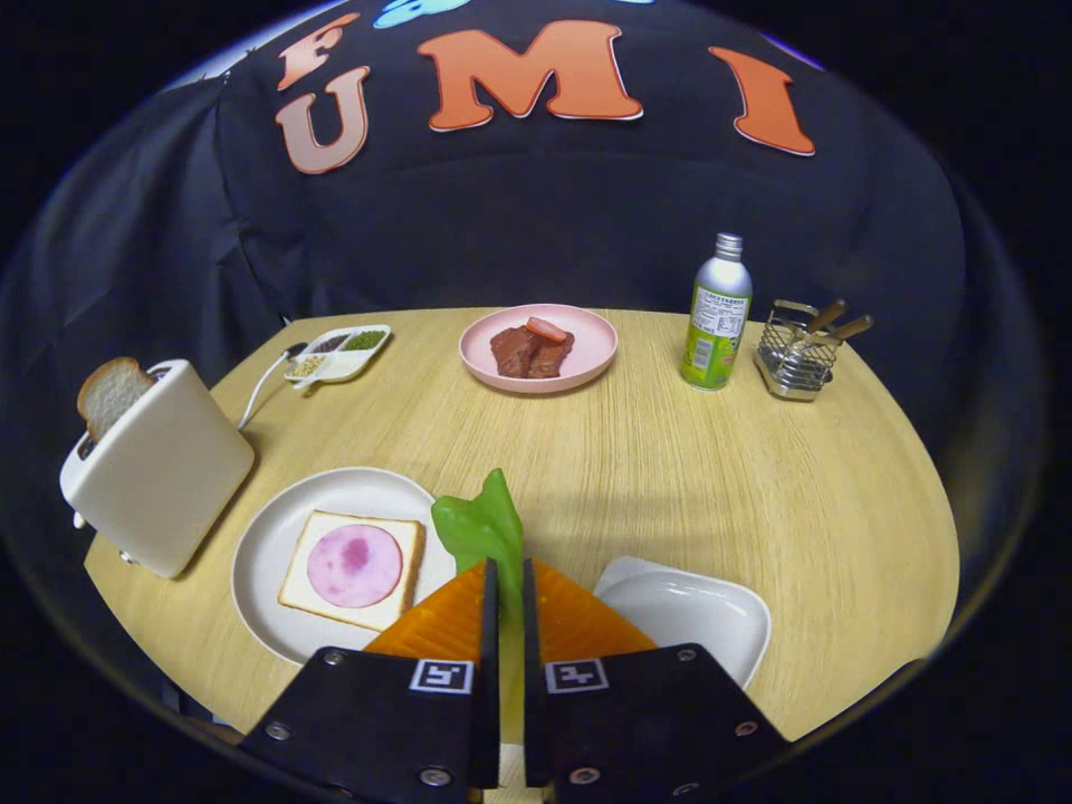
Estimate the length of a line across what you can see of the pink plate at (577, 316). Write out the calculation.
Real size ≈ 20.1 cm
Edges: (459, 348), (615, 348)
Apparent size = 615 - 459 = 156 px
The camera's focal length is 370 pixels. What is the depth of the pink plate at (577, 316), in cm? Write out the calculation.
Depth = focal length · real size / apparent size = 370 · 20.1 / 156 = 47.7 cm
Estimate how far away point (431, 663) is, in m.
0.06
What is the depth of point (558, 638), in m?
0.08
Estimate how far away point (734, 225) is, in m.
0.45
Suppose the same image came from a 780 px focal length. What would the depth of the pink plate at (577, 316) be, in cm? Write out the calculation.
Depth = focal length · real size / apparent size = 780 · 20.1 / 156 = 100.5 cm
